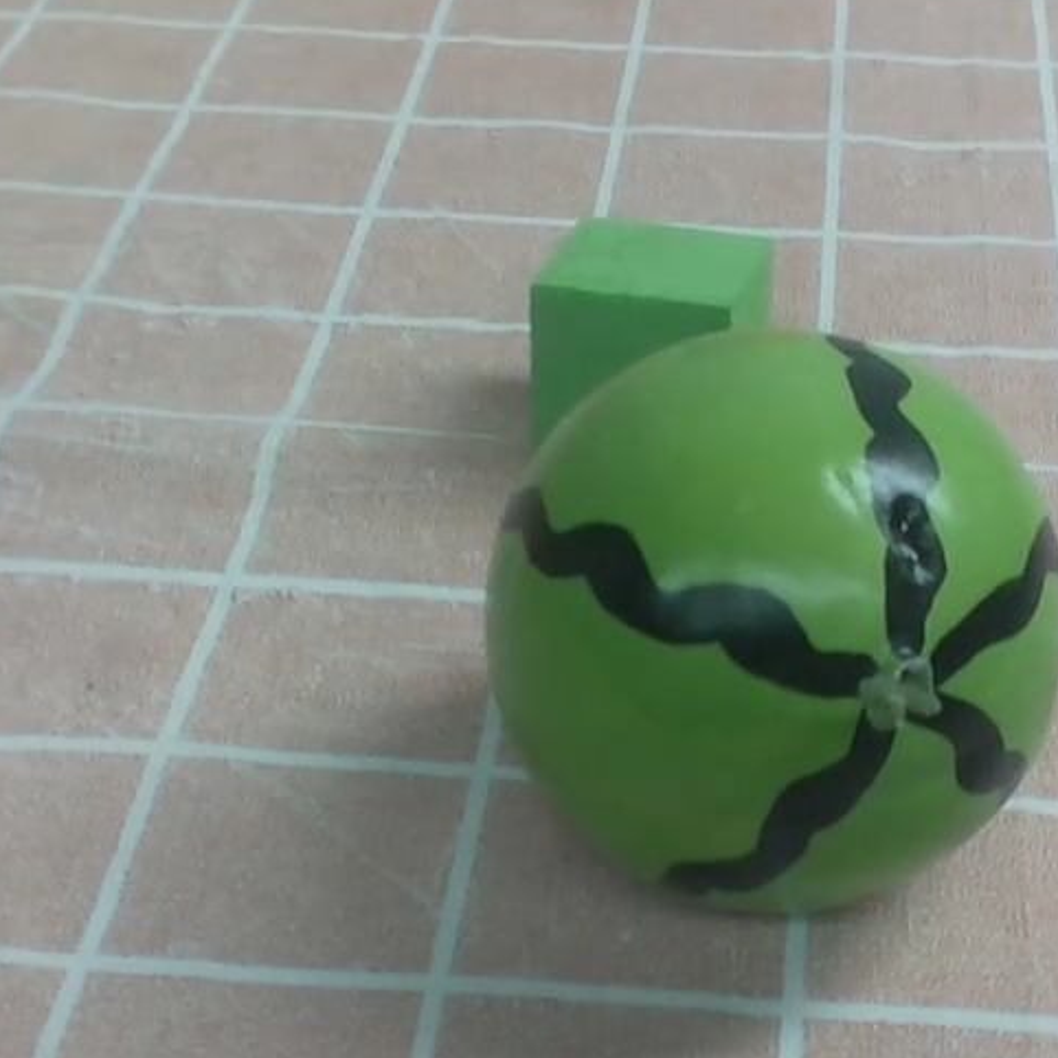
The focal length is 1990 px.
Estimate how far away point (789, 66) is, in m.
0.414
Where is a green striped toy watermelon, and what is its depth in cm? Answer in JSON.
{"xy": [778, 622], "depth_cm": 20.1}
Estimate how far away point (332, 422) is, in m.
0.324
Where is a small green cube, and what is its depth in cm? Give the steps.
Pixel: (646, 304)
Edges: (530, 346), (747, 235)
Apparent size = √((747 − 530)² + (346 − 235)²) = 244 px
Actual size ≈ 3.6 cm
Depth = focal length × actual size / apparent size = 1990 × 3.6 / 244 = 29.4 cm
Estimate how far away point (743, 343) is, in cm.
21.8
